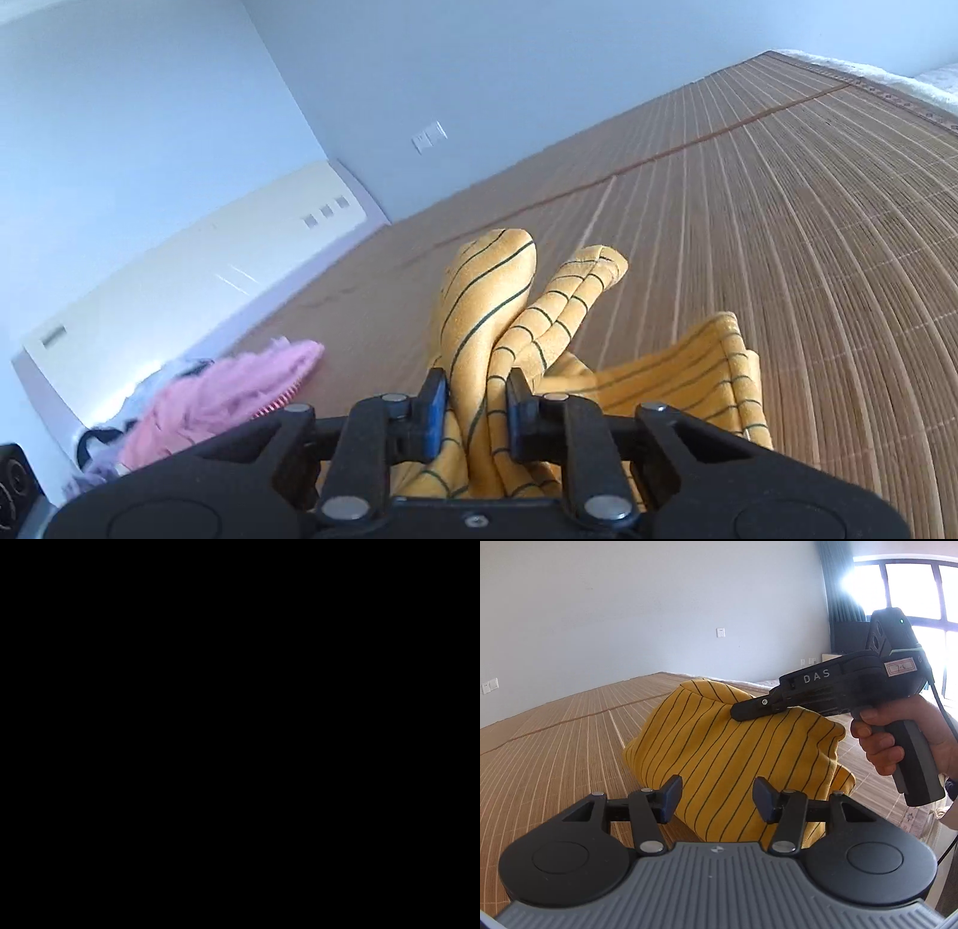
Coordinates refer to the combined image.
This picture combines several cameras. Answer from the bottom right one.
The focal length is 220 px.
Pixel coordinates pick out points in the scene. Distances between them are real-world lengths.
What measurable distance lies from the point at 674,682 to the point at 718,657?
0.996 m

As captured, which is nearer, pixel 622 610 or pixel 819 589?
pixel 622 610

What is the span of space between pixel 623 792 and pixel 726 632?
1970 mm

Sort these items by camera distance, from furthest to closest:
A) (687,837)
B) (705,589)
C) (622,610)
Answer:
(705,589) → (622,610) → (687,837)

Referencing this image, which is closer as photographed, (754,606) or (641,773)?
(641,773)

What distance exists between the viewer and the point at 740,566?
1830 millimetres

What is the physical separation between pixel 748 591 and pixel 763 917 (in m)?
2.425

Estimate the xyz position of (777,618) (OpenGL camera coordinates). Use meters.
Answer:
(0.654, 1.240, -2.216)

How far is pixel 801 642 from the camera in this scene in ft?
8.149

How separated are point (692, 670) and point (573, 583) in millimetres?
1306

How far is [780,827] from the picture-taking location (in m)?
0.070

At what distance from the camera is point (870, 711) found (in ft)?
0.496

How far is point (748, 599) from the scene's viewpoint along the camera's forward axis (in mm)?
1990

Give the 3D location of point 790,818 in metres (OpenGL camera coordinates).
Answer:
(0.027, -0.033, -0.075)

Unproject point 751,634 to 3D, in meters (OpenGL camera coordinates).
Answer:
(0.335, 0.970, -2.117)

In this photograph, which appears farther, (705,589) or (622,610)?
(705,589)

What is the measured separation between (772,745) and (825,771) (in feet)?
0.157

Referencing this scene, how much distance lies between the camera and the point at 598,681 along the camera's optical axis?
4.926 feet

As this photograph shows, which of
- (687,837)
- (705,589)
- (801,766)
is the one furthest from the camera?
(705,589)

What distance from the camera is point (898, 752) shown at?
0.452 feet

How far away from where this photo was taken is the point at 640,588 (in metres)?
1.456

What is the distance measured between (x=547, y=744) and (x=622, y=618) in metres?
1.350

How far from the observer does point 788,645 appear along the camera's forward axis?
7.856 ft
